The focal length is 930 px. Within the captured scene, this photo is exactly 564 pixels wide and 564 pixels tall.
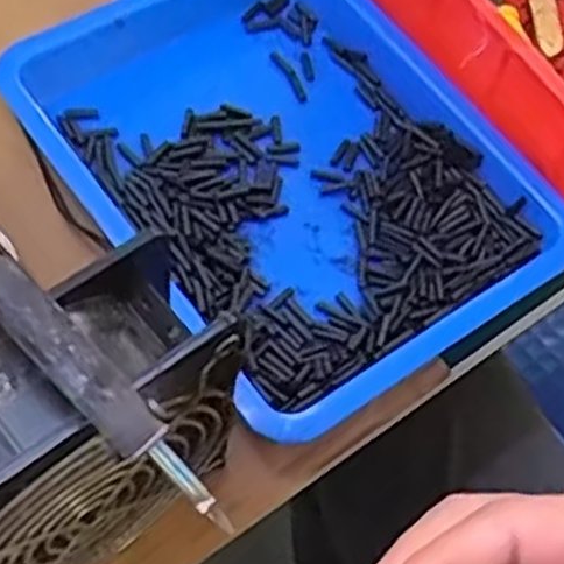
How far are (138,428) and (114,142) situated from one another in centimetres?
22.6

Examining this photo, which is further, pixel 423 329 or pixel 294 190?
pixel 294 190

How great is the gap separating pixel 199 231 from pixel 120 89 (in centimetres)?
9.1

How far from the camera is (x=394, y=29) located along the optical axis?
454mm

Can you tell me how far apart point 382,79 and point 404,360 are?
0.487 feet

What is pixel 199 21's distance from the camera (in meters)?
0.475

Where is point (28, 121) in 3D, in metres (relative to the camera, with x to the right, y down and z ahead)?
(-0.106, -0.067, 0.396)

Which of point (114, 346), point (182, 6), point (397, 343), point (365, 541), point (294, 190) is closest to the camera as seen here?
point (114, 346)

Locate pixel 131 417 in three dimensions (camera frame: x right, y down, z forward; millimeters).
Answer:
(-36, 33, 222)

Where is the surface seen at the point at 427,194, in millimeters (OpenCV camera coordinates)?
(65, -39, 422)

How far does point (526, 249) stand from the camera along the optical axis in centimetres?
40.9

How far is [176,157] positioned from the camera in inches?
16.47

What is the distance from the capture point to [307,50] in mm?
464

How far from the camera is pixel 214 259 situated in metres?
0.390

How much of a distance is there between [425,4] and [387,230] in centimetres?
10.9

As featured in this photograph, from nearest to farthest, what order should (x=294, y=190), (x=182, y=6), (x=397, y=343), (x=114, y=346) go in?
(x=114, y=346), (x=397, y=343), (x=294, y=190), (x=182, y=6)

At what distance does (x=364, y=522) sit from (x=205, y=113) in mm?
245

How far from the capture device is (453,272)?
0.402 meters

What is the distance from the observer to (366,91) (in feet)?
1.498

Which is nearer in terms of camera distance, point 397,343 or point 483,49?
point 397,343

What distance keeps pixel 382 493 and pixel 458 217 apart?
0.171 meters

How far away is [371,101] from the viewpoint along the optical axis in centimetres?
45.4

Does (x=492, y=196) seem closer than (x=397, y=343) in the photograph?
No
